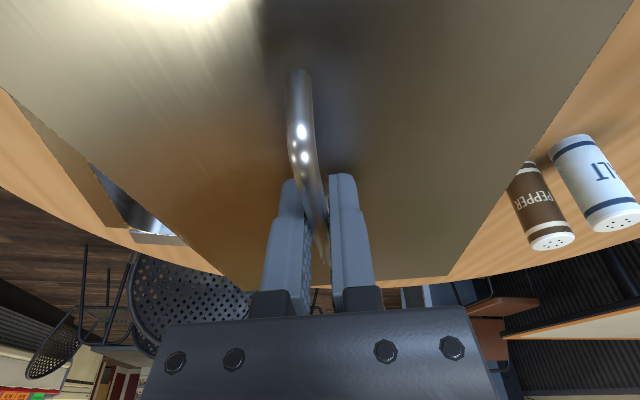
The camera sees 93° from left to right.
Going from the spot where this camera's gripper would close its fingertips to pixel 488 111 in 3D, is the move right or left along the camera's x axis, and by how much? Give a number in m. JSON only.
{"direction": "right", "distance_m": 0.058}

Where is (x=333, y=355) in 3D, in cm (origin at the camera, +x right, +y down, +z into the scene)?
(0.3, 3.2, 6.2)

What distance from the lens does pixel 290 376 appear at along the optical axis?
0.197 feet

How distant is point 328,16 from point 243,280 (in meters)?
0.210

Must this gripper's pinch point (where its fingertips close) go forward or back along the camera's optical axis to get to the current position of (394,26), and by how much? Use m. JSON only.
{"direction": "back", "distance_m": 0.051}

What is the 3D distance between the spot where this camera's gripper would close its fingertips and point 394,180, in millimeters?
35

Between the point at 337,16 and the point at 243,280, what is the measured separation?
0.211m

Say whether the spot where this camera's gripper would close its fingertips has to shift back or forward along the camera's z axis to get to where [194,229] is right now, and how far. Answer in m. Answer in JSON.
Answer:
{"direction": "forward", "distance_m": 0.038}

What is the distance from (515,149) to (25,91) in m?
0.171

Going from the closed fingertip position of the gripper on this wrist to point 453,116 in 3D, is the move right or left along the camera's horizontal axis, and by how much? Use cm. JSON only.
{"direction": "right", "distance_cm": 4.7}

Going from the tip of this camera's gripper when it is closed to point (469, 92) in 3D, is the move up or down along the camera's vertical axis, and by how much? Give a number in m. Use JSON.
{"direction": "up", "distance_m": 0.031}

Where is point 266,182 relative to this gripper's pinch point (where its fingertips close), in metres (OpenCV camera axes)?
(-0.024, -0.004, 0.004)

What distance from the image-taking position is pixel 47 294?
3129mm

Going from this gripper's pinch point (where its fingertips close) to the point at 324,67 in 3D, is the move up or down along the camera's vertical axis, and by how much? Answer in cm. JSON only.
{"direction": "up", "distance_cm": 3.5}

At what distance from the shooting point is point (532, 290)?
89.24 inches

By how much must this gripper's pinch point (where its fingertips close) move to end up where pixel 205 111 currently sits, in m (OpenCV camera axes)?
(-0.038, -0.025, -0.030)

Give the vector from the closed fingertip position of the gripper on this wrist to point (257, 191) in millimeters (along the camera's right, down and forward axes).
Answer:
(-29, 0, 10)

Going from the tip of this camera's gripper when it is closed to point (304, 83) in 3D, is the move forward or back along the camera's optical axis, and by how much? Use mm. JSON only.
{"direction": "back", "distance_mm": 43}

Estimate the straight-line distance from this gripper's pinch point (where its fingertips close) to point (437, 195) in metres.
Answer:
0.060

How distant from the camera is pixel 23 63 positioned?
0.084m
